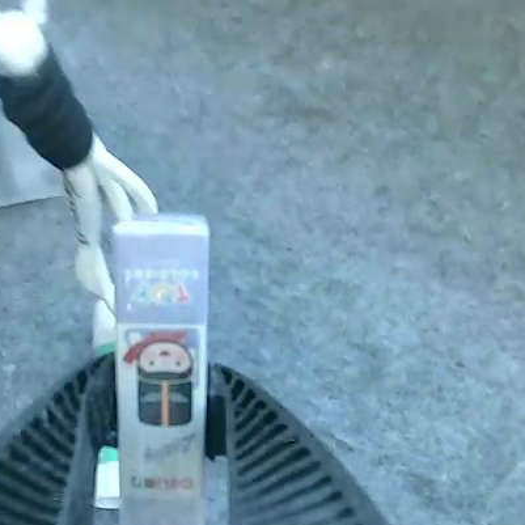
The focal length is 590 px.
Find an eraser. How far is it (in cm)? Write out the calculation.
Pixel: (160, 321)
Edges: (117, 376), (207, 376)
Size in pixels = 207 − 117 = 90 px
True size ≈ 1.7 cm
Depth = focal length × true size ÷ size in pixels = 590 × 1.7 ÷ 90 = 11.1 cm
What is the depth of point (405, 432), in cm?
22.2
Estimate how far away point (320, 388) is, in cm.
23.6
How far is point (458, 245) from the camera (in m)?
0.260
